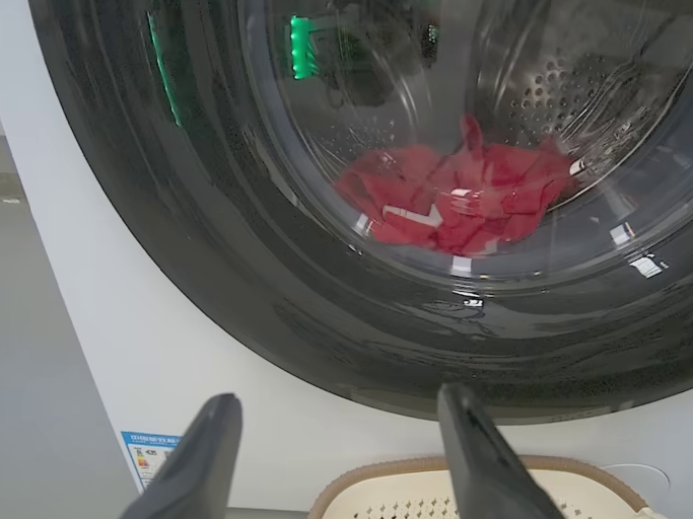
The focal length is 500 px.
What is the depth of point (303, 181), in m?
0.305
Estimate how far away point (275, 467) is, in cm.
44.7
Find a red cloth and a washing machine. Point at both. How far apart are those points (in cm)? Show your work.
Red cloth: at (461, 202), depth ~ 33.8 cm
Washing machine: at (555, 181), depth ~ 33.7 cm
Gap in the image plane ~ 6.6 cm
Depth gap = 33.8 - 33.7 = 0.1 cm
Straight-line distance = sqrt(gap in the image plane**2 + depth gap**2) = sqrt(6.6**2 + 0.1**2) = 6.6 cm
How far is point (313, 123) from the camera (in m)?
0.295
